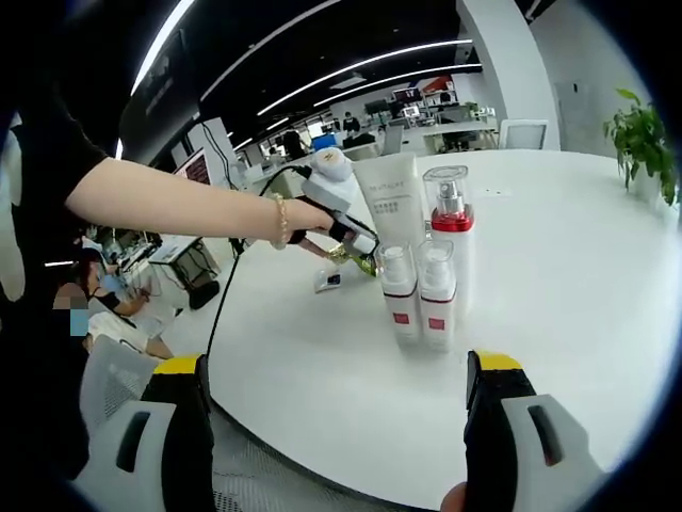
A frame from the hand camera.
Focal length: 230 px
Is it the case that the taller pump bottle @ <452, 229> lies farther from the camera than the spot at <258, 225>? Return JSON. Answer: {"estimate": false}
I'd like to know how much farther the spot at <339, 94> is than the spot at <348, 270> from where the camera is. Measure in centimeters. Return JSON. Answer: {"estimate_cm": 454.2}
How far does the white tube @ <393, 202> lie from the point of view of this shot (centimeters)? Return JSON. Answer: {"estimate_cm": 19.7}
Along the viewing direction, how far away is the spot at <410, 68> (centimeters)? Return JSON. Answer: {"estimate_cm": 437.9}
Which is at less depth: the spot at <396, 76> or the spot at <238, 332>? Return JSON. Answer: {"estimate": "spot at <238, 332>"}
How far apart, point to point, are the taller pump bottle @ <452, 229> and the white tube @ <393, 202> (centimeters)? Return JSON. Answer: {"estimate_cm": 5.9}
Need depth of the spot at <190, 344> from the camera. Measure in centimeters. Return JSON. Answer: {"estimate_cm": 36.4}
